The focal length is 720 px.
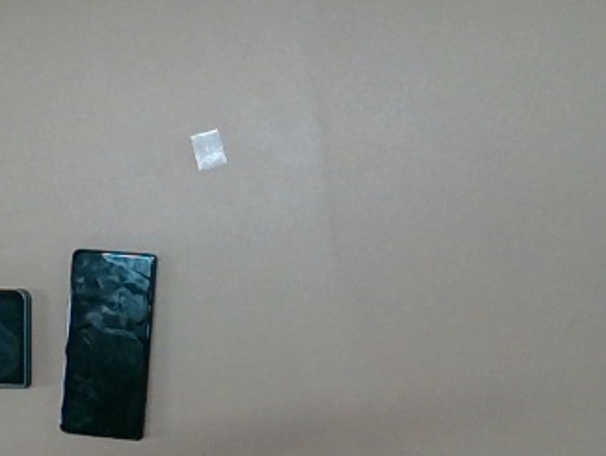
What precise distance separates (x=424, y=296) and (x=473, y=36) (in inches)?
8.47

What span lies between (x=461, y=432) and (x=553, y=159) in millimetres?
237

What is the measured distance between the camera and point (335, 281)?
60.5cm

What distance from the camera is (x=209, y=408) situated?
23.40 inches

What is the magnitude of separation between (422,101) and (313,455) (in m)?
0.31

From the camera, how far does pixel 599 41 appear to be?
2.054ft

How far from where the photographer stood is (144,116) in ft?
1.97

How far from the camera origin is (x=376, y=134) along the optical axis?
0.61m

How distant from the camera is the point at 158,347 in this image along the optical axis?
0.59 metres

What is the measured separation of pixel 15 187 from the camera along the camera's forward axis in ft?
1.95

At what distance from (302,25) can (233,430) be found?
1.120 ft

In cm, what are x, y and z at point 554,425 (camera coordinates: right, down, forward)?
(20.8, 16.5, 61.1)

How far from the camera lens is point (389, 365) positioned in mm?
605

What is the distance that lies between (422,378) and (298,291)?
127 millimetres

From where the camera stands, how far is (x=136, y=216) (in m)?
0.60

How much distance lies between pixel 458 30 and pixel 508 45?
0.04 m

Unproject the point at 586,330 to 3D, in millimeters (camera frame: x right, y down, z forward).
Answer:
(232, 86, 616)

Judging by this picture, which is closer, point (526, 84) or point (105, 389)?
point (105, 389)

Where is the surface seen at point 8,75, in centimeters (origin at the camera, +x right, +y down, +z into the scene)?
(-24.8, -12.9, 59.6)
